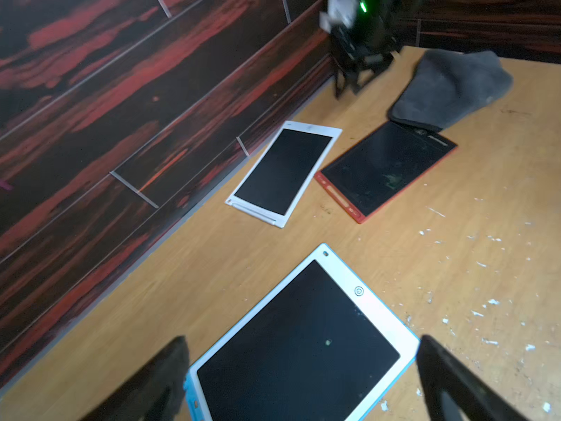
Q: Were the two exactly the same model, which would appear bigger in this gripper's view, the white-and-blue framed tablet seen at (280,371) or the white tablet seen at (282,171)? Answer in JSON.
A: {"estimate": "the white-and-blue framed tablet"}
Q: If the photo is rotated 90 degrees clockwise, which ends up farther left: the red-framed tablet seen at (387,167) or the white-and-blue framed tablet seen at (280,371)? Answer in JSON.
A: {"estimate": "the white-and-blue framed tablet"}
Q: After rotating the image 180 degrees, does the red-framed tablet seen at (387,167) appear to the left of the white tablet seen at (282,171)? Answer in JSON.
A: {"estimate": "yes"}
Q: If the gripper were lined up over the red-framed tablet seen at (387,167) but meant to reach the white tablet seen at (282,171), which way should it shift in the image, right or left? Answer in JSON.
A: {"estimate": "left"}
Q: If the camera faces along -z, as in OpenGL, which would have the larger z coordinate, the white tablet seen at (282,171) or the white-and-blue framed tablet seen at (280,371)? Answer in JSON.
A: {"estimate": "the white-and-blue framed tablet"}
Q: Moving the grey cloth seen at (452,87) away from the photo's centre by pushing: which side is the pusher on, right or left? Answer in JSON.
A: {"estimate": "left"}
